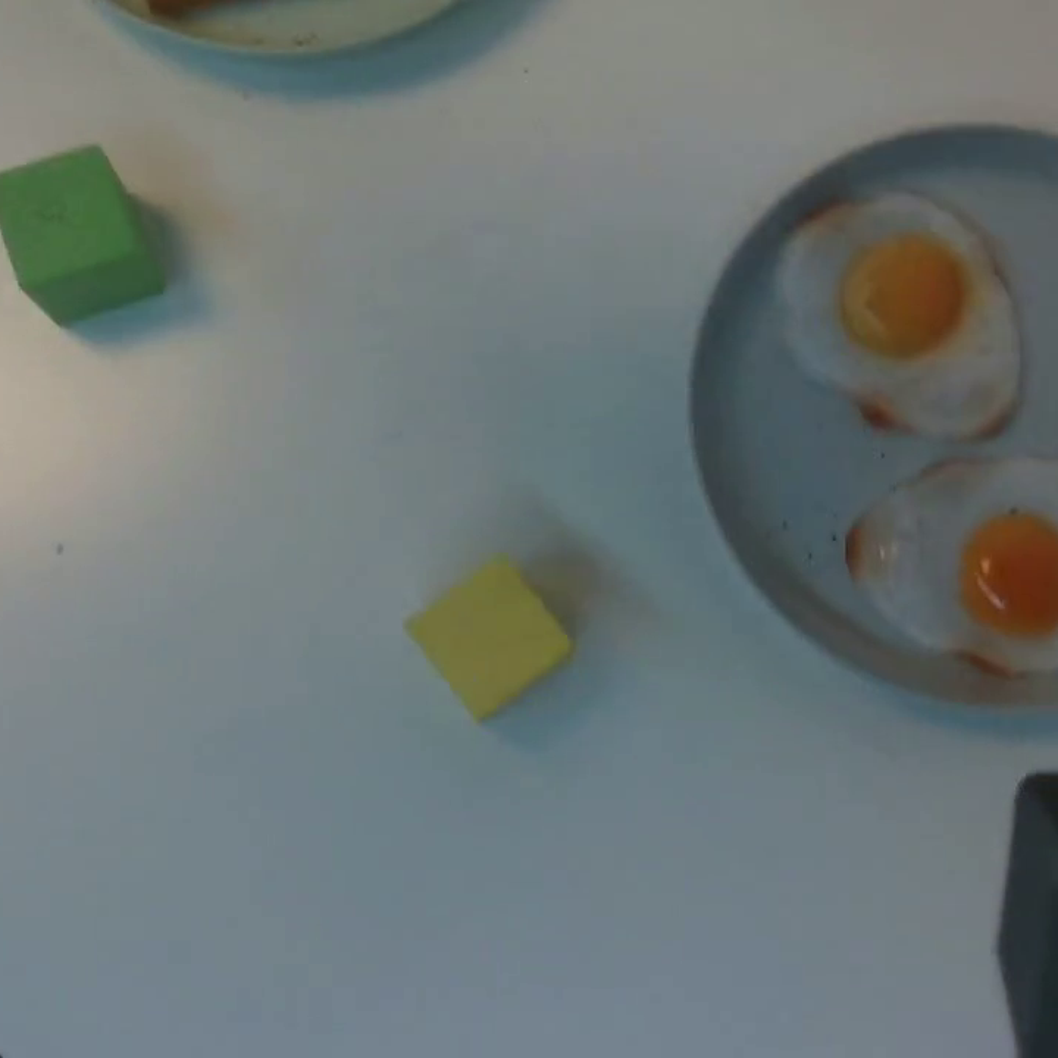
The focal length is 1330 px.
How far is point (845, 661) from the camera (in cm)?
42.0
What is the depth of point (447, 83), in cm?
45.8
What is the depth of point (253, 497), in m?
0.43
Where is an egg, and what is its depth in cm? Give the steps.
Location: (900, 328)
Edges: (876, 195), (918, 434)
Span in the image = √((918 − 876)² + (434 − 195)²) = 243 px
Actual span ≈ 8.3 cm
Distance = focal length × actual span / span in the image = 1330 × 8.3 / 243 = 45.4 cm
